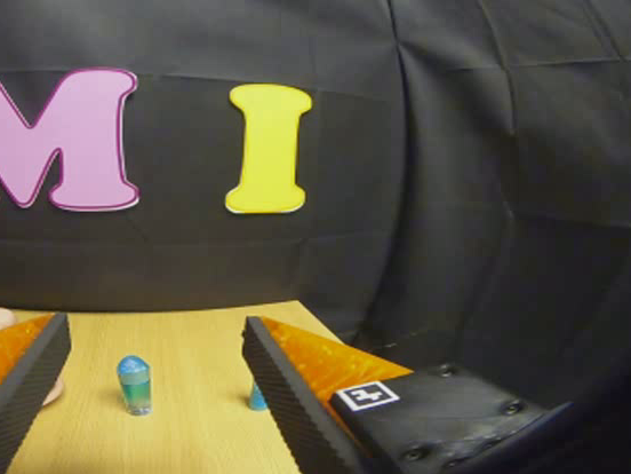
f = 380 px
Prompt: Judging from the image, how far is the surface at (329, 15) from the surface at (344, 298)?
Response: Estimated: 72.9 cm.

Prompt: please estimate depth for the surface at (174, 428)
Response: It's about 41.6 cm away.

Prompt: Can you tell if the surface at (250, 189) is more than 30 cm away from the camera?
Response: Yes.

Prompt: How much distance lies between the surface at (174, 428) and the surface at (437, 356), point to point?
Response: That's roughly 65.1 cm.

